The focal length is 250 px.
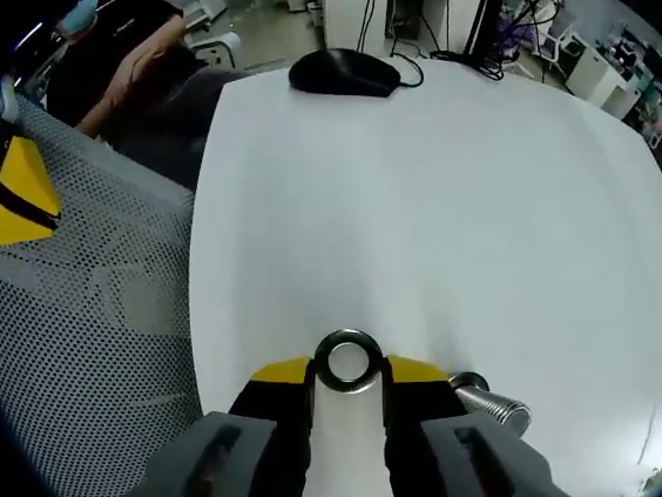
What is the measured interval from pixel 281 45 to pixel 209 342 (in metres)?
2.61

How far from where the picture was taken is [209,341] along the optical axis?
5.62 inches

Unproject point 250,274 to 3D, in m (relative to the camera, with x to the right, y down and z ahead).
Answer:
(-0.053, 0.017, 0.156)

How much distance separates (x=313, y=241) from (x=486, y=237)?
0.12 m

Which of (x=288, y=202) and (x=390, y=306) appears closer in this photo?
(x=390, y=306)

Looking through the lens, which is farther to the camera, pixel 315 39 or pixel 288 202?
pixel 315 39

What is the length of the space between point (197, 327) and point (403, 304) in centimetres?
13.6

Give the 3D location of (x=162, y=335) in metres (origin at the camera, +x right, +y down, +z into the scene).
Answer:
(-0.129, 0.065, 0.149)

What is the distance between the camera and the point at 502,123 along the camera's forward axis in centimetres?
19.1

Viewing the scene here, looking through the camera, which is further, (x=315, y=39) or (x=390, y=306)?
(x=315, y=39)

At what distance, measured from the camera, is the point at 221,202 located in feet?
0.58

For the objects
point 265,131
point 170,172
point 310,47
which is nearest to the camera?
point 265,131

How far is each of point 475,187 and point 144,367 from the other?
0.29 metres

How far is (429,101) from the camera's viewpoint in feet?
0.67

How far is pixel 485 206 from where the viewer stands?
6.33 inches

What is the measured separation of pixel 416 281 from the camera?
0.483ft

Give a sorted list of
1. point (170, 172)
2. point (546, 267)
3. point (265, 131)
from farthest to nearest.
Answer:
point (170, 172), point (265, 131), point (546, 267)

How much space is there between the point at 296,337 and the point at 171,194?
0.480 feet

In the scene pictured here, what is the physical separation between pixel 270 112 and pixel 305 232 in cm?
13.5

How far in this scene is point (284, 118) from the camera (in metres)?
0.20

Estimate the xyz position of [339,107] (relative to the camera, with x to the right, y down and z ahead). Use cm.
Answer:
(0.7, -13.0, 20.4)

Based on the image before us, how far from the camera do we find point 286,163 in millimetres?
184

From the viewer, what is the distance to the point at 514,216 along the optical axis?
15.6cm
